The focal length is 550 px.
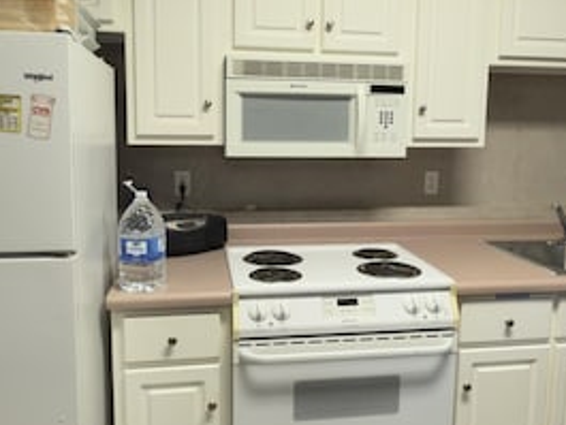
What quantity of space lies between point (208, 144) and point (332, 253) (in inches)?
26.3

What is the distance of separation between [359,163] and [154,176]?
0.93 meters

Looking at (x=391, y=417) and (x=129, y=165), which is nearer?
(x=391, y=417)

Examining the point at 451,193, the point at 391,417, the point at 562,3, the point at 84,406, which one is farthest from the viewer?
the point at 451,193

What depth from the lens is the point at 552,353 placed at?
2013 millimetres

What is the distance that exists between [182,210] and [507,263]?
1.35m

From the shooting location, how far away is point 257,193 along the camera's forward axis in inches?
98.8

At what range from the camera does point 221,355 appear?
182cm

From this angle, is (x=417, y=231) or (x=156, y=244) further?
(x=417, y=231)

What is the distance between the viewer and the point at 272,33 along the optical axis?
81.3 inches

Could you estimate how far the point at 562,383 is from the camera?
6.70 feet

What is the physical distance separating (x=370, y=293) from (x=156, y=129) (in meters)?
0.99

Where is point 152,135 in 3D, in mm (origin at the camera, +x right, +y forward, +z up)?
(-493, 2095, 295)

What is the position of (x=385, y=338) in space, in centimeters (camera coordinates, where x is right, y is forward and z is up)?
(34, 181, -41)

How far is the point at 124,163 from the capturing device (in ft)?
7.86

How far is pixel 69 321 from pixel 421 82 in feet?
5.13

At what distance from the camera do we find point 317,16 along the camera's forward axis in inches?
81.7

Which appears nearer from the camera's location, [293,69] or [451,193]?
[293,69]

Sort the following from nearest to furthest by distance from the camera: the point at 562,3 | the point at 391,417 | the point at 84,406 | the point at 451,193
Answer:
the point at 84,406, the point at 391,417, the point at 562,3, the point at 451,193

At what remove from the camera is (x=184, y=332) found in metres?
1.79

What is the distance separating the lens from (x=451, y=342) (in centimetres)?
184

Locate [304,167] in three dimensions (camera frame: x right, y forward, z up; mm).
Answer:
(99, 2526, 210)

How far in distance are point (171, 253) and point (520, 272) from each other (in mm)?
1308
